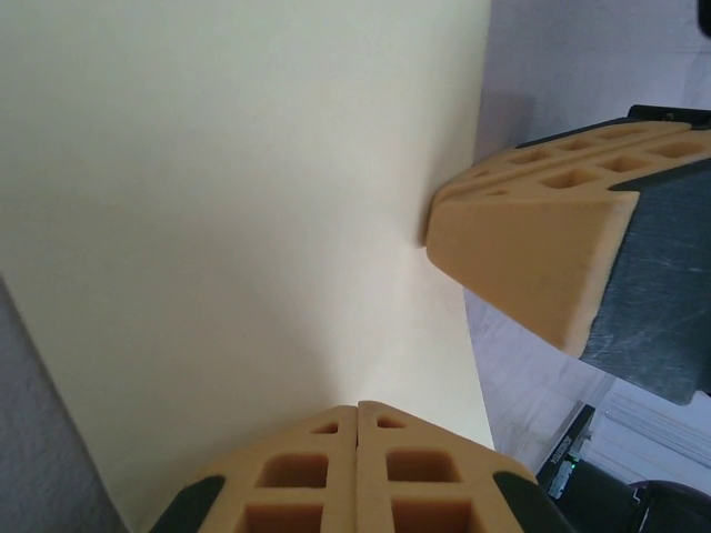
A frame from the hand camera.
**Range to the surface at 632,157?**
9.1 centimeters.

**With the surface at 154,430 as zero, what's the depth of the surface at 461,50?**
Something like 2.6 centimeters.

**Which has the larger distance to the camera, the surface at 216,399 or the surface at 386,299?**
The surface at 386,299 is the farther one.

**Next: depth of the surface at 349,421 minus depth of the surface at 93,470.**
The surface at 349,421 is 2.0 centimeters farther back.

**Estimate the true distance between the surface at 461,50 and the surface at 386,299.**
Around 5.7 centimeters, point to point.

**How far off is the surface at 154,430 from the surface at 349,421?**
That's roughly 3.4 centimeters.

